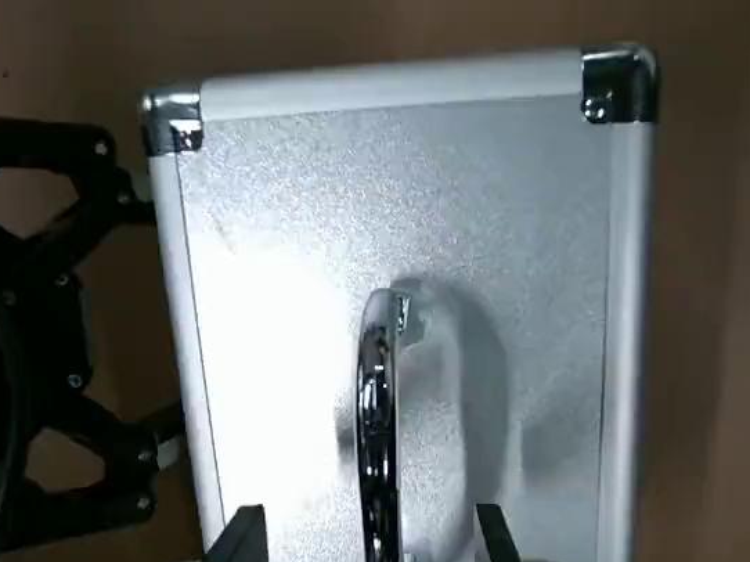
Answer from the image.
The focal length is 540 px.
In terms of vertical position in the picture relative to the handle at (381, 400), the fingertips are further down.
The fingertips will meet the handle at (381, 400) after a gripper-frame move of 3 mm right, 39 mm up and 12 mm back.
